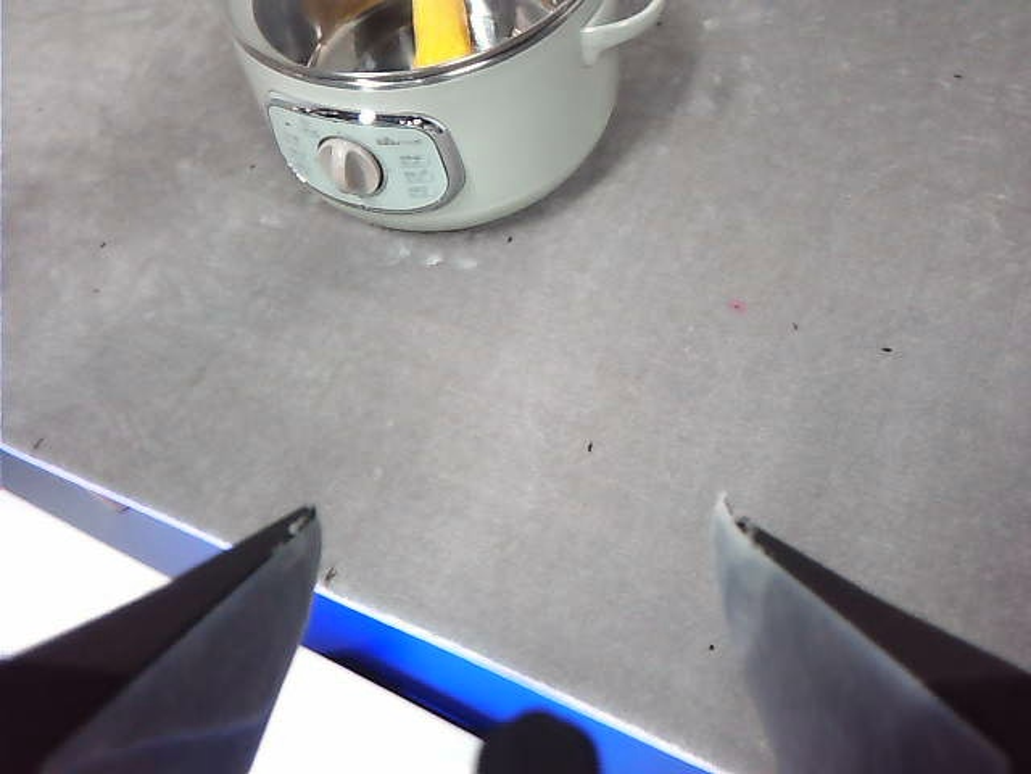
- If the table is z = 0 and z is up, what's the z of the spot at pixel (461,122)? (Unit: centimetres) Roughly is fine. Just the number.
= 11
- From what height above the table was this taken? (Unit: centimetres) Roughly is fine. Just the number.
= 39
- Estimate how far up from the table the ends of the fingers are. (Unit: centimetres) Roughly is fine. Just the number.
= 26
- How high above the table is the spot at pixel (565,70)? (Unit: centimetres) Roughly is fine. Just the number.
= 10
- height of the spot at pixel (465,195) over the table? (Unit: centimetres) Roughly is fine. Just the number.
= 5
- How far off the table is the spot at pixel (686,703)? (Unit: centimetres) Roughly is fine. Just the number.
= 0
